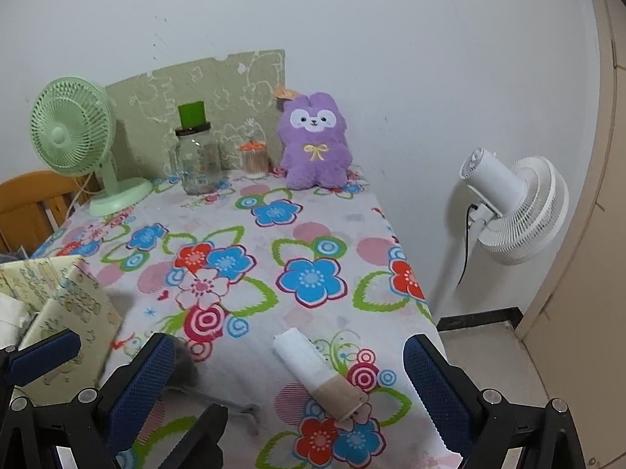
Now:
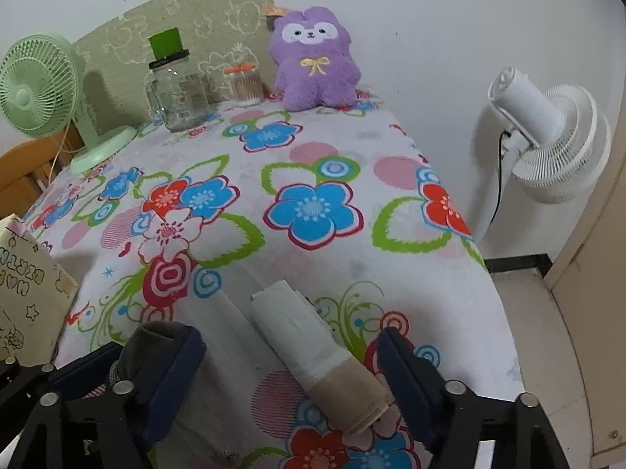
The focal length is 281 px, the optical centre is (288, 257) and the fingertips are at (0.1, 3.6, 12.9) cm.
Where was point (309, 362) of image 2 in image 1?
[312, 376]
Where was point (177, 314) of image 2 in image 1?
[216, 348]
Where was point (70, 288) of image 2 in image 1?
[116, 321]
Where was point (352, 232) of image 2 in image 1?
[339, 297]
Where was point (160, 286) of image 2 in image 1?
[200, 327]
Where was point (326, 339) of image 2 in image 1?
[322, 364]
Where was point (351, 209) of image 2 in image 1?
[338, 279]
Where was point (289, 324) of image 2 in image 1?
[299, 354]
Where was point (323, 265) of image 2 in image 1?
[319, 319]
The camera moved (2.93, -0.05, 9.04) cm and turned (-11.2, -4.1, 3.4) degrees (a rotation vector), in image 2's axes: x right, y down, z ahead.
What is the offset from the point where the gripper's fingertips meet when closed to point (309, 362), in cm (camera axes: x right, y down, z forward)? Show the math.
Match in image 1: (312, 376)
Lens distortion: too large to triangulate
Depth ≈ 13.0 cm
Right of the camera ≈ 1.0 cm
Down from the camera ≈ 5.1 cm
Offset = (right, down, depth) − fingertips = (1.0, 5.1, 13.0) − (0.1, 3.6, 12.9) = (0.9, 1.5, 0.1) cm
If I closed now, would that point be between the fingertips? maybe
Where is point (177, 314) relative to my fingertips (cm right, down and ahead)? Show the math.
Match in image 1: (216, 348)
Lens distortion: small
Corrected for the turn = (216, 348) rotated by (11.2, 4.1, -3.4) degrees = (243, 293)
Parallax in x = 243 − 177 = 66 px
Pixels from centre = 243 − 288 = -45 px
Depth = (focal length × move right − pixels from centre × move ahead) ÷ parallax = (281 × 2.93 − (-45) × 9.04) ÷ 66 = (823.33 − (-406.8)) ÷ 66 = 1230.13 ÷ 66 = 18.6 cm
Right of the camera ≈ -7.9 cm
Down from the camera ≈ 4.1 cm
Offset = (right, down, depth) − fingertips = (-7.9, 4.1, 18.6) − (0.1, 3.6, 12.9) = (-8.0, 0.5, 5.7) cm
If I closed now, would that point be between the fingertips? no
